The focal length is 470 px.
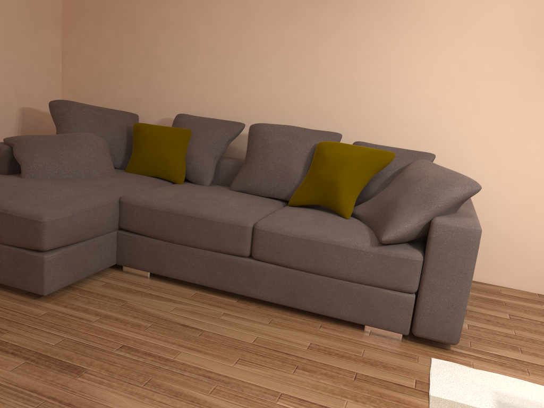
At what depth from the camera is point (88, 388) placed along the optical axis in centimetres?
204

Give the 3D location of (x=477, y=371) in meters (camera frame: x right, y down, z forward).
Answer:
(1.09, 0.89, 2.49)

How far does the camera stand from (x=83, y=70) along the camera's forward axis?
487 cm

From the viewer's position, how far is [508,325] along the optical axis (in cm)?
313

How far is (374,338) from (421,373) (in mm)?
375

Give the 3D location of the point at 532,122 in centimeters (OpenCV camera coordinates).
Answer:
(199, -62, 359)

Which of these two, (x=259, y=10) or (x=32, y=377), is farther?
(x=259, y=10)

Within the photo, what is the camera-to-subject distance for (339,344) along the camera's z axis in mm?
2644

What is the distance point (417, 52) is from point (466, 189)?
1.64m

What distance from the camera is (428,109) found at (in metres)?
3.82

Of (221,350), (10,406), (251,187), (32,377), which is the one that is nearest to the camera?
(10,406)

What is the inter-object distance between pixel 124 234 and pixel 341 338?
5.35ft

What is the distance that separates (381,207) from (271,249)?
2.40ft

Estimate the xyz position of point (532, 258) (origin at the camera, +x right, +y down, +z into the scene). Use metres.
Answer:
(2.07, 0.43, 3.76)

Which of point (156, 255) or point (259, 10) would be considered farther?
point (259, 10)

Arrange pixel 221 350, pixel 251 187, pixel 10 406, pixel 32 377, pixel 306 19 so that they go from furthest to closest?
pixel 306 19 > pixel 251 187 > pixel 221 350 > pixel 32 377 > pixel 10 406

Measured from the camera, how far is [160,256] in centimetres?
319

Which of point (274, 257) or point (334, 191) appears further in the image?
point (334, 191)

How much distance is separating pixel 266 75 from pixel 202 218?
178cm

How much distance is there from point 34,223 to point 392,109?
280 centimetres

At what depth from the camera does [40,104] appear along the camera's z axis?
4.78 metres

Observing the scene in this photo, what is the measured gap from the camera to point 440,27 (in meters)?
3.69

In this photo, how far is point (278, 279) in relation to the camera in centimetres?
293
